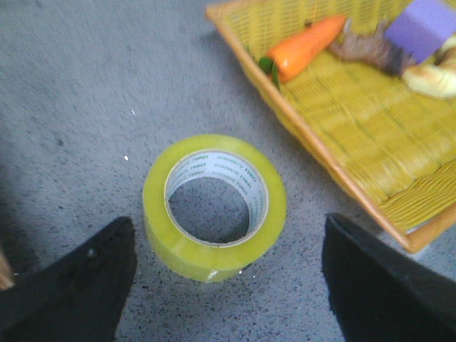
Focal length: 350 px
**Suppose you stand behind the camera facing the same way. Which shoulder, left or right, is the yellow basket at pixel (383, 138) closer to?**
right

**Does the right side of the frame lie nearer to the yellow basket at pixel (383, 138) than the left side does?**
yes

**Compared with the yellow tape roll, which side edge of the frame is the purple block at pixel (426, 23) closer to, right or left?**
right

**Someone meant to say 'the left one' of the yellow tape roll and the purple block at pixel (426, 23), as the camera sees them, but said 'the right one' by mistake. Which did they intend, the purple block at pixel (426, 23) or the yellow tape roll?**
the yellow tape roll

